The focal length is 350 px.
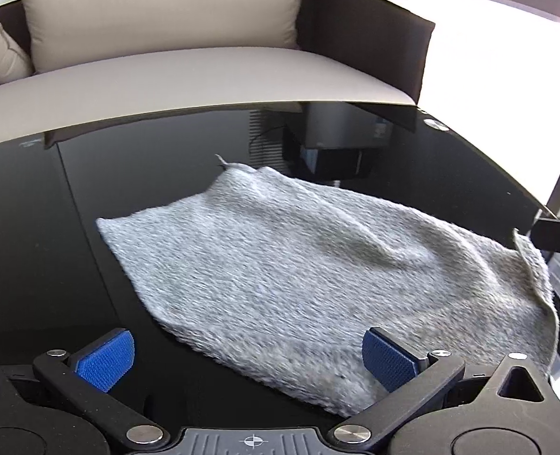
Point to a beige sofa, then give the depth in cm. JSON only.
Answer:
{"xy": [181, 72], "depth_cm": 71.0}

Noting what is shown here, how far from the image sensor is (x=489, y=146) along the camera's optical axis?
1199mm

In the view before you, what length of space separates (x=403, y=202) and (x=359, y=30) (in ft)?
2.77

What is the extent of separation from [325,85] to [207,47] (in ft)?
1.70

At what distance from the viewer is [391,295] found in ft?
0.67

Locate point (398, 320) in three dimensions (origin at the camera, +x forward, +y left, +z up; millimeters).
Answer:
(191, -69, -53)

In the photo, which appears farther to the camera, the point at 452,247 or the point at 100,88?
the point at 100,88

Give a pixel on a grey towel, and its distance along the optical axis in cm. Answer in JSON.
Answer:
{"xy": [290, 267], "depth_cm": 22.1}

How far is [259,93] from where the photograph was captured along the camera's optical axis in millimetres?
618

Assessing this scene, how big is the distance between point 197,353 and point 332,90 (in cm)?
64.8

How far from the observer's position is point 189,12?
923 millimetres

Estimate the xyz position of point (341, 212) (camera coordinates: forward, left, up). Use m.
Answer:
(0.260, -0.046, 0.011)

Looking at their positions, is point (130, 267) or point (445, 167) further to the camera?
point (445, 167)

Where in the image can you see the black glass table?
[6, 247]

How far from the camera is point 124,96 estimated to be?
579mm

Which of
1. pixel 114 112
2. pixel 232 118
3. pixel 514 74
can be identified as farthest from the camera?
pixel 514 74

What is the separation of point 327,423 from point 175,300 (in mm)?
109

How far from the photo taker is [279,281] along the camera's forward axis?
0.21 m

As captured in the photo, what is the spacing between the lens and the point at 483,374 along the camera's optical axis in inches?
3.34

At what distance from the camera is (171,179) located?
0.31m
